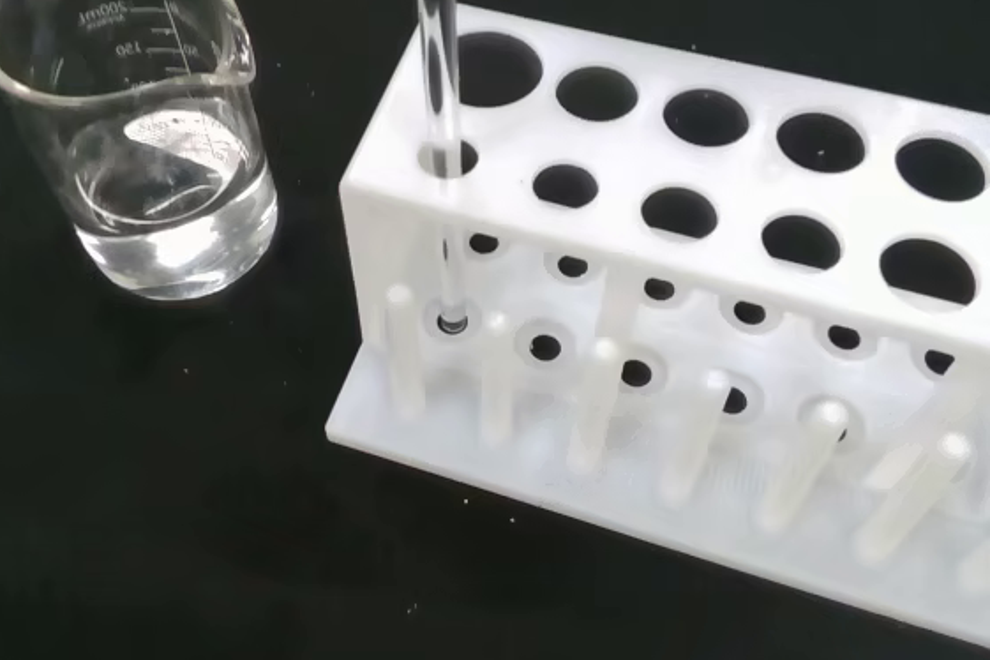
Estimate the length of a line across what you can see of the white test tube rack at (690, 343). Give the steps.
Actual span: about 13.3 cm
Opposite edges: (637, 537), (743, 63)
Span in pixels = sqrt((743 - 637)^2 + (537 - 63)^2) = 486 px
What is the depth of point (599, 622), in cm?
29.2
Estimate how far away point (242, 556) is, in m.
0.305
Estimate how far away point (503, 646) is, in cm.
28.9
